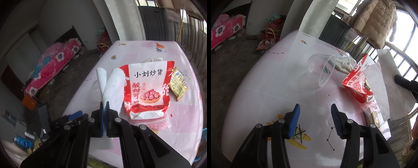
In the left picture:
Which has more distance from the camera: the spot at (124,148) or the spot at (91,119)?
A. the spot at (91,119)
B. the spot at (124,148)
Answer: A.
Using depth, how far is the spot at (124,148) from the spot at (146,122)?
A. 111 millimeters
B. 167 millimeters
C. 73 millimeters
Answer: B.
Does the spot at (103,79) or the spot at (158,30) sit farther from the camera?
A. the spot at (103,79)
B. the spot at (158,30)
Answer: B.
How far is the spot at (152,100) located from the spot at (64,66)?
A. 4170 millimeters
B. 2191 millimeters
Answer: B.
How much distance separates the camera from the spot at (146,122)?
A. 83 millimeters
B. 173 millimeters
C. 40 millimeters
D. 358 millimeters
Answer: B.
